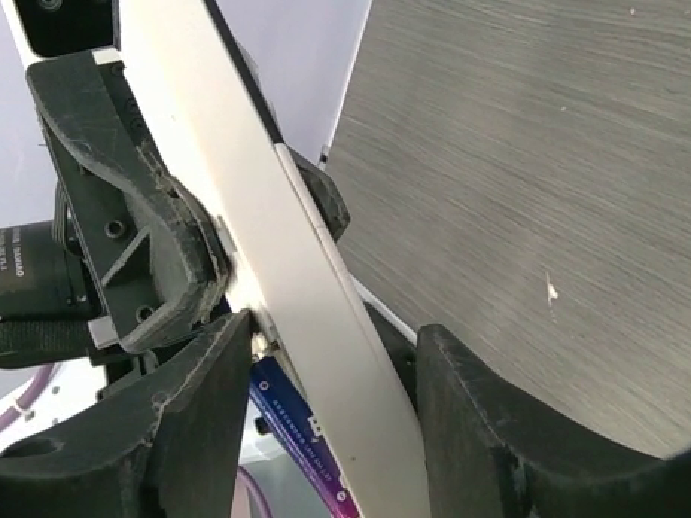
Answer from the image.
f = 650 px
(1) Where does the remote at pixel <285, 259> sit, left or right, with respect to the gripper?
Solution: left
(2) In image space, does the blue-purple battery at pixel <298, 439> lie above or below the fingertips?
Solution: below
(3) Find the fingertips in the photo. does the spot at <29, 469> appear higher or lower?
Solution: lower
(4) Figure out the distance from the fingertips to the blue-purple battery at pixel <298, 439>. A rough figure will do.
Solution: 1 inch
